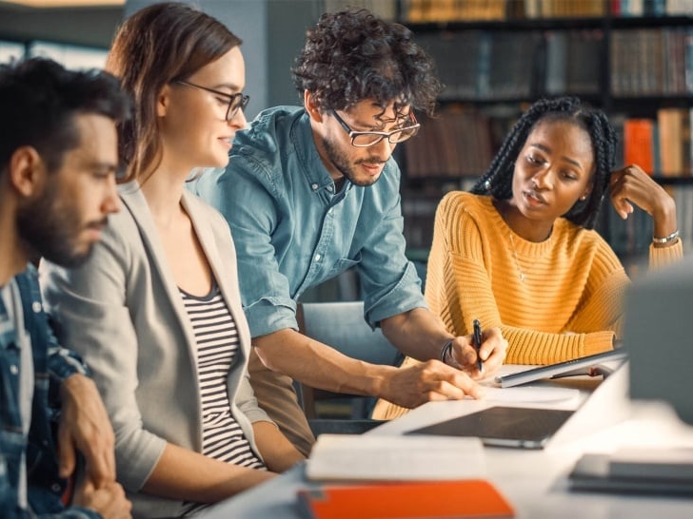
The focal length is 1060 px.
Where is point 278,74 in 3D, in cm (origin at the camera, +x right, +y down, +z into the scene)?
(-26, -70, 399)

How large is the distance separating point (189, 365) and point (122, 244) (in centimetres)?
21

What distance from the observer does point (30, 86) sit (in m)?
1.29

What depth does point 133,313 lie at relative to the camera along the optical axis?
5.19ft

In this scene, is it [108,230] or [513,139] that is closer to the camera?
[108,230]

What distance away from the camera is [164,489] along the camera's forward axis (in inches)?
61.0

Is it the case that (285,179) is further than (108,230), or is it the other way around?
(285,179)

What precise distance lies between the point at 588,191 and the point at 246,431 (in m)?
1.30

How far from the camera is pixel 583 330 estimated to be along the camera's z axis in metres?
2.60

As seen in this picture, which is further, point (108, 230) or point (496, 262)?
point (496, 262)

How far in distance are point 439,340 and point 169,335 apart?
78 centimetres

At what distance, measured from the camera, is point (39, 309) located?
54.8 inches

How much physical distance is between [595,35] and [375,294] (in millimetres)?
2450

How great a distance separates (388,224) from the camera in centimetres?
241

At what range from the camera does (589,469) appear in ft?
3.88

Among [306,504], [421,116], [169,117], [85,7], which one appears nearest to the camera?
[306,504]

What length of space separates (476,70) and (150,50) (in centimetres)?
296

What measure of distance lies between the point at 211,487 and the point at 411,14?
3301 mm

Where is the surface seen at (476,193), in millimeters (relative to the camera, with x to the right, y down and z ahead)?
(337, -172, 2748)

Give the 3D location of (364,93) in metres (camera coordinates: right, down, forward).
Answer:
(0.04, -0.33, 2.13)

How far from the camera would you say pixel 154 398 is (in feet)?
5.27

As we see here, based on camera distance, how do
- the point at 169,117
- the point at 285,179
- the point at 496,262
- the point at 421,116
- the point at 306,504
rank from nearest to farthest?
the point at 306,504, the point at 169,117, the point at 285,179, the point at 496,262, the point at 421,116

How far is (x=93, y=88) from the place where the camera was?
4.39 feet
